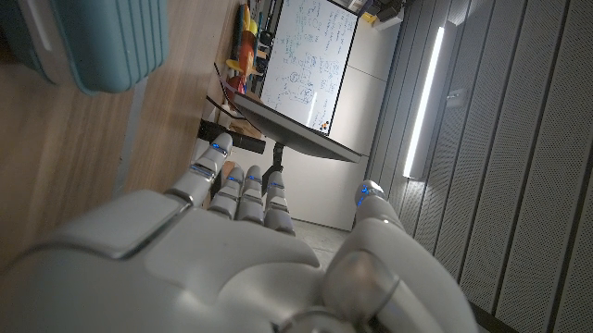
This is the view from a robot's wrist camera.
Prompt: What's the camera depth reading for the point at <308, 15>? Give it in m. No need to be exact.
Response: 2.0 m

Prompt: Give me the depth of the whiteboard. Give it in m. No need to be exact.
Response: 2.0 m

